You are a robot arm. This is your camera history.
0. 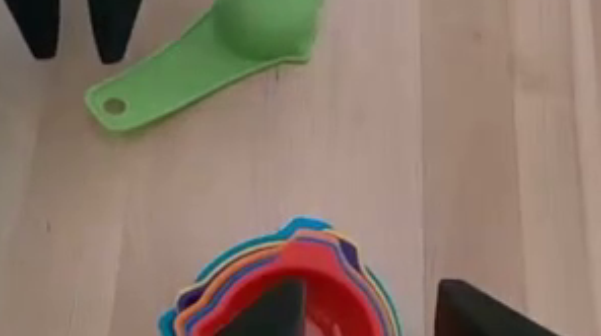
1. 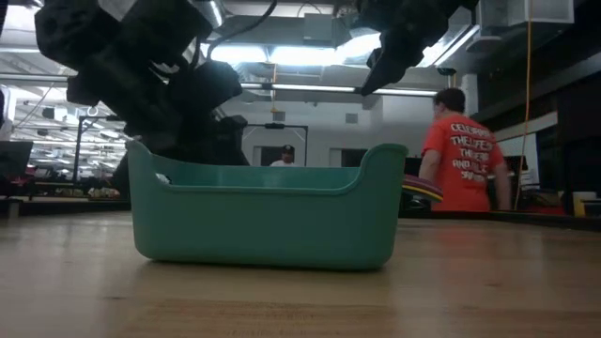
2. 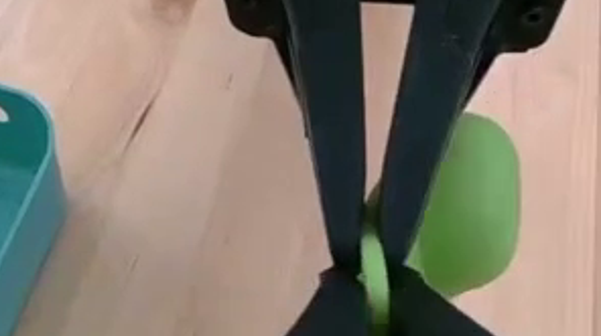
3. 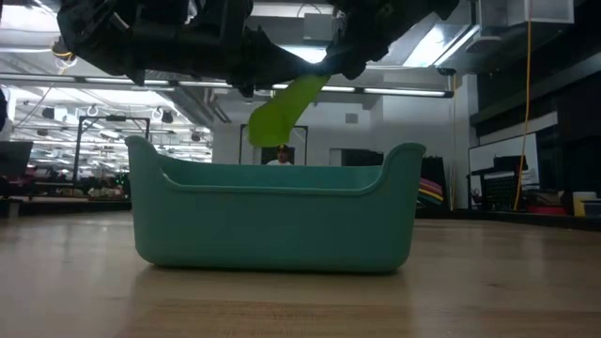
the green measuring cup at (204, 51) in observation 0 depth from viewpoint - 33 centimetres
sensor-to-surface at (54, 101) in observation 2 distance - 35 centimetres
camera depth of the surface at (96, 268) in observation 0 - 29 centimetres
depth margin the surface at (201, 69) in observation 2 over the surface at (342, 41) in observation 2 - 25 centimetres
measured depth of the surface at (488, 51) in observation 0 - 35 centimetres
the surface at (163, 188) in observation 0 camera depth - 31 centimetres
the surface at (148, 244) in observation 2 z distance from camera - 31 centimetres
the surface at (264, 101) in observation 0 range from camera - 33 centimetres
